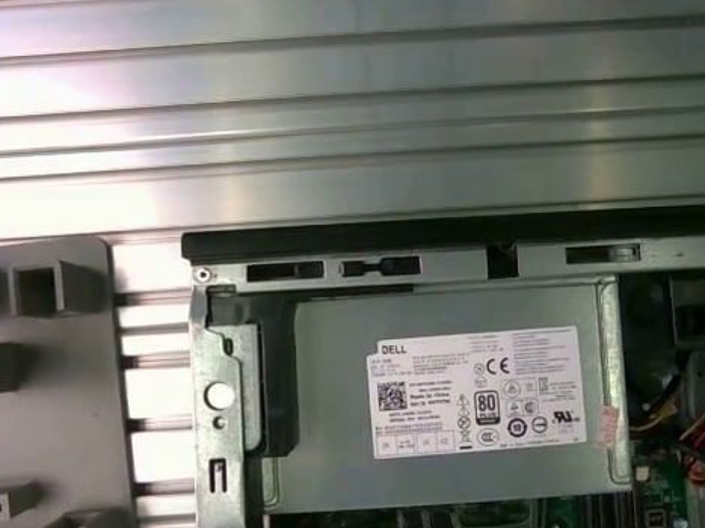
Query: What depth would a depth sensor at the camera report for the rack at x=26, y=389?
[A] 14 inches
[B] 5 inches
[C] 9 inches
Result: [A]
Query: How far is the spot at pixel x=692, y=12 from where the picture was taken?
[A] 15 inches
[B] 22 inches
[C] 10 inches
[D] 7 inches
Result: [A]
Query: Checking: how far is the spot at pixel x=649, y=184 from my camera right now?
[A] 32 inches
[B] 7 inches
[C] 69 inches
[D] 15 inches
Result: [D]
